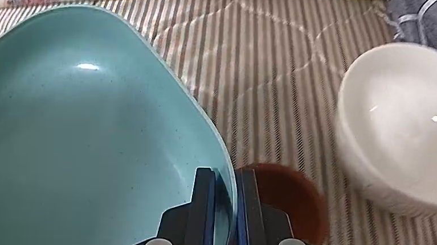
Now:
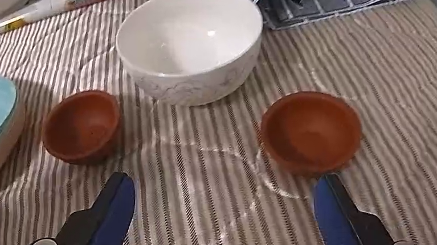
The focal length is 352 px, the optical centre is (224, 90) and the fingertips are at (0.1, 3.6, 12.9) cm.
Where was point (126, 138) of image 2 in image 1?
[310, 234]
